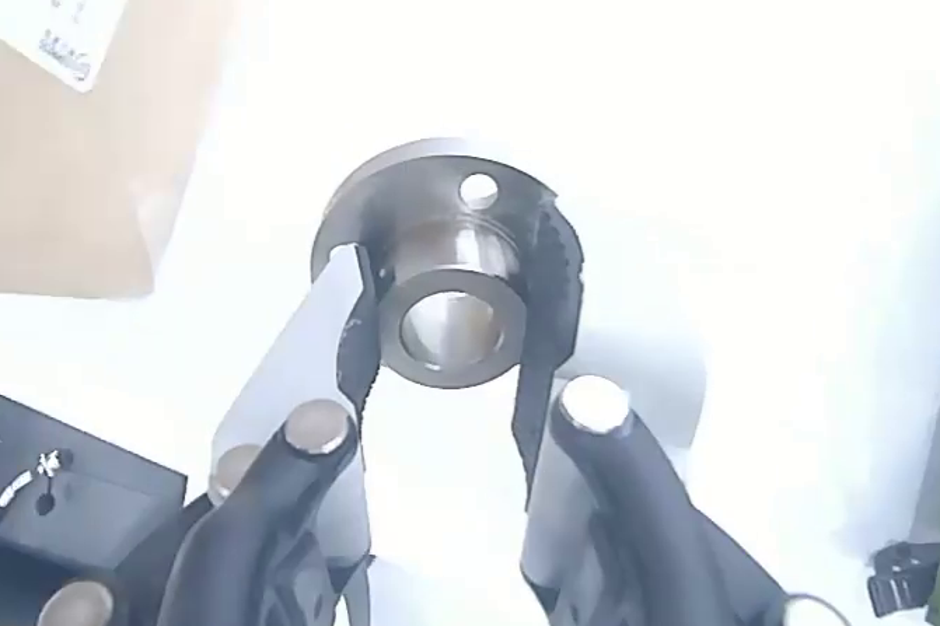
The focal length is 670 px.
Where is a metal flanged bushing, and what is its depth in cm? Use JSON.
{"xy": [440, 221], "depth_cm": 12.5}
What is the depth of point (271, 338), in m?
0.240
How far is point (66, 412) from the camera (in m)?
0.240
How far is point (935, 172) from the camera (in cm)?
84.2
